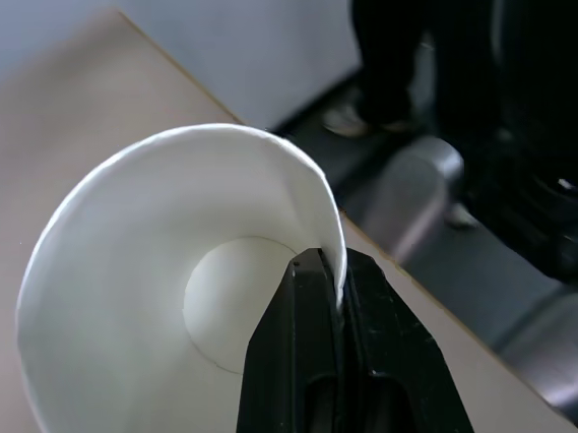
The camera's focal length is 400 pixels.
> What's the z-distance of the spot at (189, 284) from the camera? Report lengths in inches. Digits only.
5.4
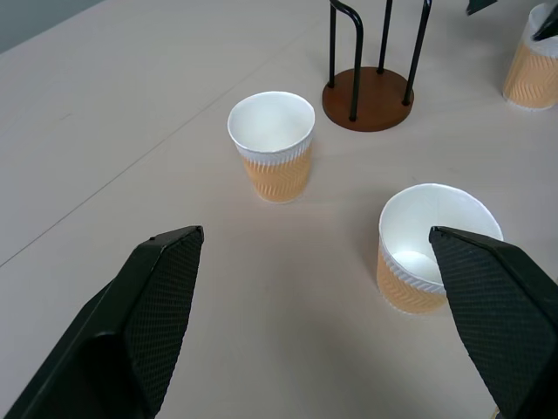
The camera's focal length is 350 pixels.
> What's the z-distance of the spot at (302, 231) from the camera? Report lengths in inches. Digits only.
12.5
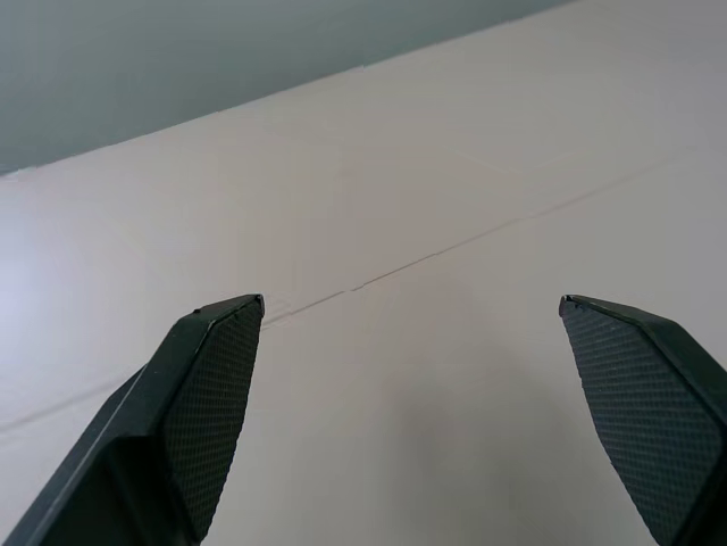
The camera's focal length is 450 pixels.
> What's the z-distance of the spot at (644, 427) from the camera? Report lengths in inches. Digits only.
2.8
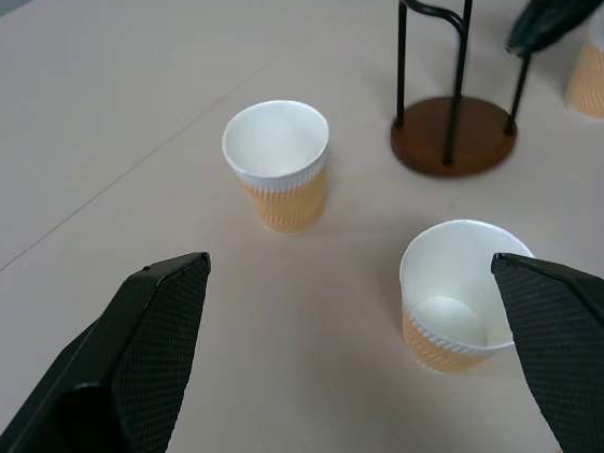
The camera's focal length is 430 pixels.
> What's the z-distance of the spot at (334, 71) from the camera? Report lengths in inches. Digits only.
17.6
